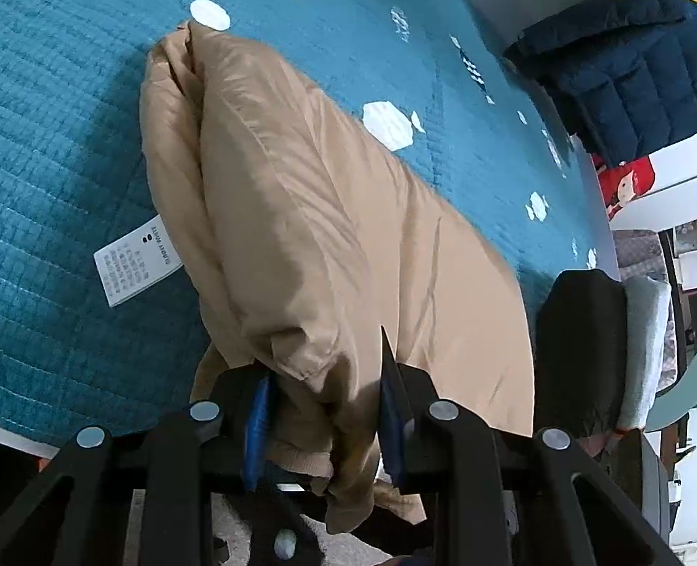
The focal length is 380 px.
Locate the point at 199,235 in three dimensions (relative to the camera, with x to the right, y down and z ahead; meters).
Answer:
(-0.047, -0.015, 0.113)

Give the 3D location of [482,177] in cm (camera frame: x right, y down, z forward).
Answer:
(21.7, -16.4, 56.5)

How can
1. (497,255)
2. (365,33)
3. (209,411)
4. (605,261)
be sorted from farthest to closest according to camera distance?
(605,261), (365,33), (497,255), (209,411)

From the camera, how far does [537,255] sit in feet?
2.251

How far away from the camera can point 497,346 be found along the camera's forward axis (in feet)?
1.069

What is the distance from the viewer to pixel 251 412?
0.246ft

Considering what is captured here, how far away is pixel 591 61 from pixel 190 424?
1051mm

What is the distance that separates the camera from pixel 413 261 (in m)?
0.257

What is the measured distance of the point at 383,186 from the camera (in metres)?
0.242

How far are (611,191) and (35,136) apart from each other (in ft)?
6.172

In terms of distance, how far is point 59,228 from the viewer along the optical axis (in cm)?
16.8

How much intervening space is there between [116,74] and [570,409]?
659 millimetres

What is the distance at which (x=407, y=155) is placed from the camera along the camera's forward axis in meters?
0.426

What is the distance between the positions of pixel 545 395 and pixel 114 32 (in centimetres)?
67.9

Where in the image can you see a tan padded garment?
(324, 192)

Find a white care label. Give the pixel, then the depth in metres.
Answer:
(137, 266), 0.199 metres

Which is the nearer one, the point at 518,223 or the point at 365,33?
the point at 365,33

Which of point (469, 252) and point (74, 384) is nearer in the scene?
point (74, 384)

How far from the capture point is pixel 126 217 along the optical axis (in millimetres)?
199
